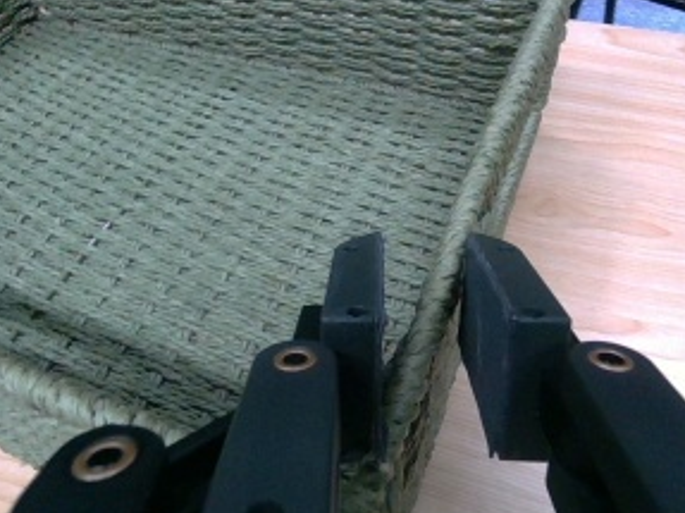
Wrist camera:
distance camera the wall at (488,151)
Its depth is about 13.5 centimetres.
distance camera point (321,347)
Its depth is about 7.5 centimetres.
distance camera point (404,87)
Its depth is about 30.3 centimetres.
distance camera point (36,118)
Its depth is about 31.9 centimetres.
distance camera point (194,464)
Its depth is about 6.6 centimetres.
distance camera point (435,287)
Its depth is about 9.9 centimetres.
